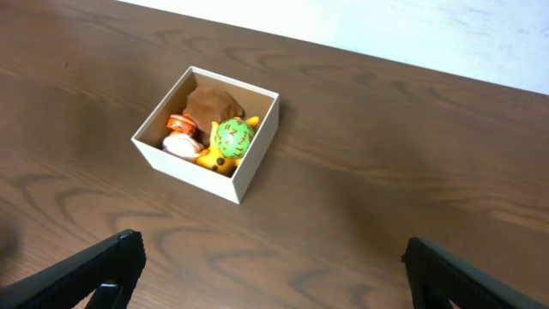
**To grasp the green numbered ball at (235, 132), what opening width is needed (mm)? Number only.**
52

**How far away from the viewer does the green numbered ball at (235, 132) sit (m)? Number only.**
0.431

